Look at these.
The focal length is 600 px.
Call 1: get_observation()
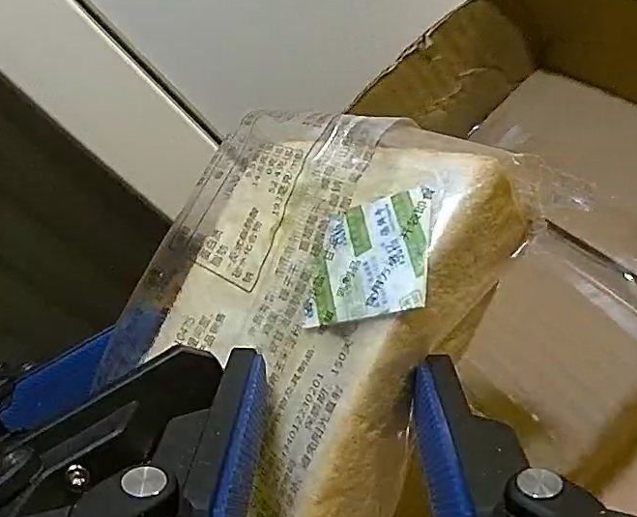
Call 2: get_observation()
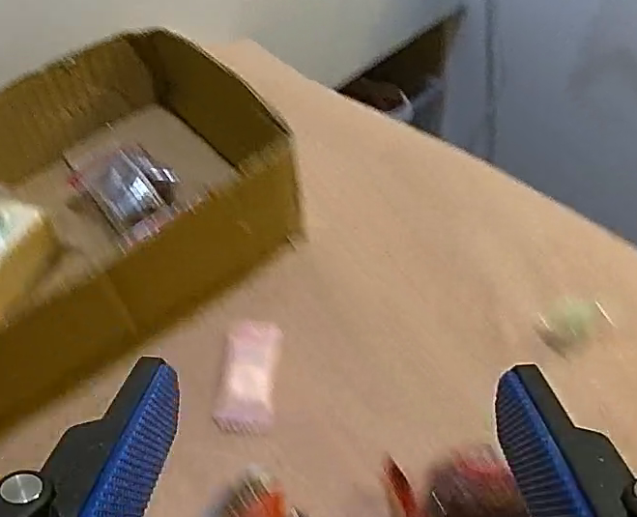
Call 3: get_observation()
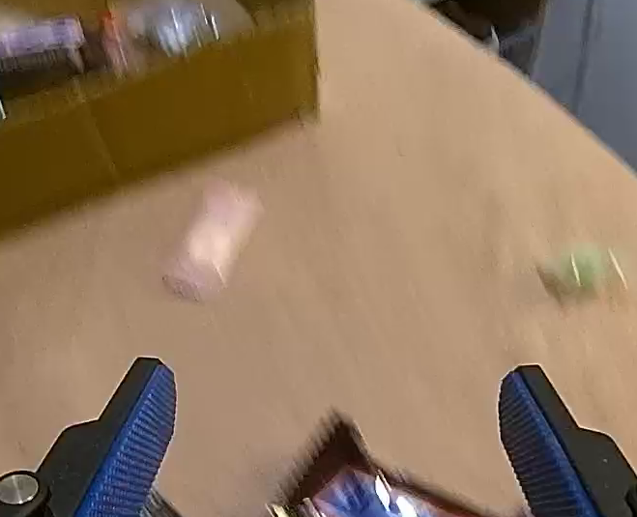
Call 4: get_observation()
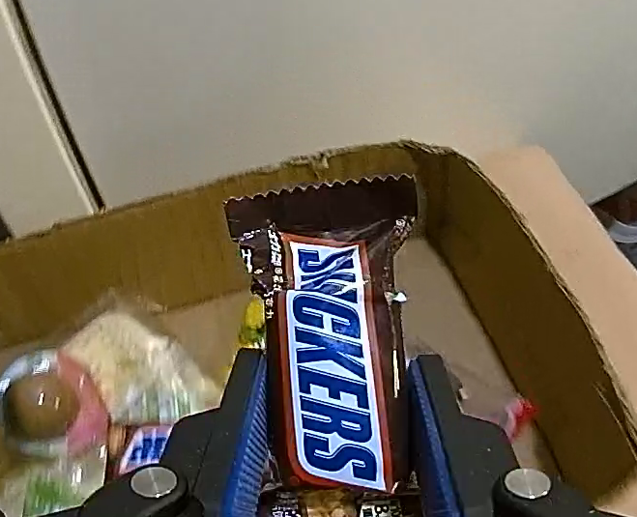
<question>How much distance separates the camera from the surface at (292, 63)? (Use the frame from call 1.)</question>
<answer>About 26.3 cm</answer>
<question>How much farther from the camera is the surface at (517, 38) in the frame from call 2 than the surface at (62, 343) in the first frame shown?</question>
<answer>30.8 cm</answer>
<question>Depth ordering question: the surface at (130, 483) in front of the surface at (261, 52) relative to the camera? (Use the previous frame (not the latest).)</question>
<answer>Yes</answer>
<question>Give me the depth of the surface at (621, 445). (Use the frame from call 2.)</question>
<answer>About 21.6 cm</answer>
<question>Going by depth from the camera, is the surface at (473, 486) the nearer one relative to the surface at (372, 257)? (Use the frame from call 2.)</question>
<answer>Yes</answer>
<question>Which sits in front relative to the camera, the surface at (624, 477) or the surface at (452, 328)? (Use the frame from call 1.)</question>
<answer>The surface at (452, 328)</answer>
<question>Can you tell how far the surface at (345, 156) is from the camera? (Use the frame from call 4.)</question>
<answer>About 25.3 cm</answer>
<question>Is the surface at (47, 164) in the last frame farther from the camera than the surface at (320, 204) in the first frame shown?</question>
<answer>Yes</answer>
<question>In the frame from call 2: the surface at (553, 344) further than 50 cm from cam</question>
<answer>No</answer>
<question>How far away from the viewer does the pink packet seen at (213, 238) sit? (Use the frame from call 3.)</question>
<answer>About 23.8 cm</answer>
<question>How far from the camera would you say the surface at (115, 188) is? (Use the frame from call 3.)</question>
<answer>About 25.8 cm</answer>
